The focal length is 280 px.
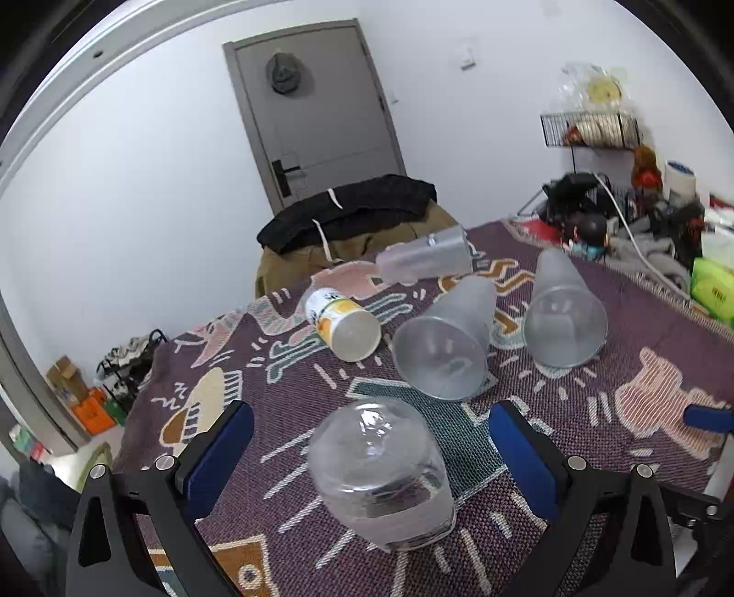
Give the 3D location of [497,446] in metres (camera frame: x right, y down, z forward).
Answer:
(0.052, 0.052, 0.099)

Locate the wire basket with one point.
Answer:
(592,128)

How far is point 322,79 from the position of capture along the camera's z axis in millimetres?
1257

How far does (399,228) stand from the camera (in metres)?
0.682

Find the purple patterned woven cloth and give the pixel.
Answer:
[596,459]

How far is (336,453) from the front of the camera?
11.4 cm

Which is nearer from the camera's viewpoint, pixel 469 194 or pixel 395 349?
pixel 395 349

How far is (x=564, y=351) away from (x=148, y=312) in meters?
2.104

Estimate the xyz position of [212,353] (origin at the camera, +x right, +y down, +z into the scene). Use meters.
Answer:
(-0.281, 0.062, 0.448)

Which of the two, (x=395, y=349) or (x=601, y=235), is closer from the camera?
(x=395, y=349)

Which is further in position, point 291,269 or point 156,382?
point 291,269

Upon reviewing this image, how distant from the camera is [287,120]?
1322 mm

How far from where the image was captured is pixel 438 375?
25.1 centimetres

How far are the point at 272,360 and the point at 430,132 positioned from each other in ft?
4.738

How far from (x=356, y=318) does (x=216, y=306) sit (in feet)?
5.491

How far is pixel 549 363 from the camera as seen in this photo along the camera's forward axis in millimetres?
239

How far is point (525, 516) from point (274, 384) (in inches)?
12.16

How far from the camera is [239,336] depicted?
0.467m

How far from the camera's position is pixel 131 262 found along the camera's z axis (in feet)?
4.303

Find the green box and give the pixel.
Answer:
(713,287)

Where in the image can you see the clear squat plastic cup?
(380, 473)
